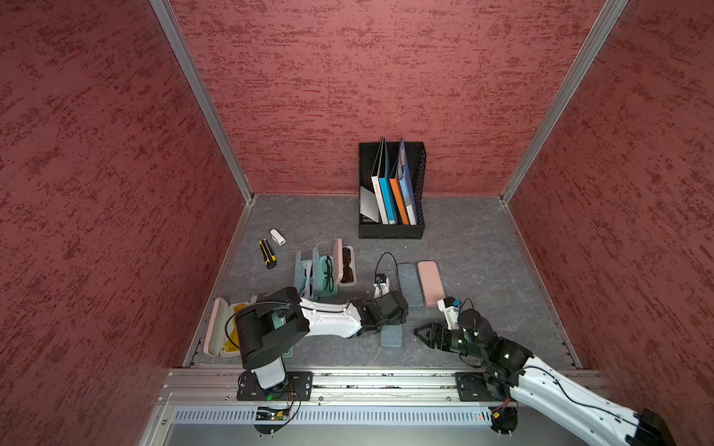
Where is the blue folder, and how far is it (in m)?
(410, 204), 0.946 m
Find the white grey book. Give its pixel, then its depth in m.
(383, 216), 1.000 m
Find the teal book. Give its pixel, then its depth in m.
(391, 207), 0.963 m
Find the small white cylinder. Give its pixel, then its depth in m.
(276, 236), 1.052 m
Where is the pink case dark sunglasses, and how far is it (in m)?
(344, 264), 0.992 m
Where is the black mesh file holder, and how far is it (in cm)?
(367, 230), 104.1 cm
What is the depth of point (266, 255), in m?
1.01
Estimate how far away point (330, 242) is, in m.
1.07
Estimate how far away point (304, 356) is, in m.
0.81
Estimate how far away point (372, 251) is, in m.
1.04
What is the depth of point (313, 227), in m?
1.11
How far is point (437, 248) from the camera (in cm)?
106.0
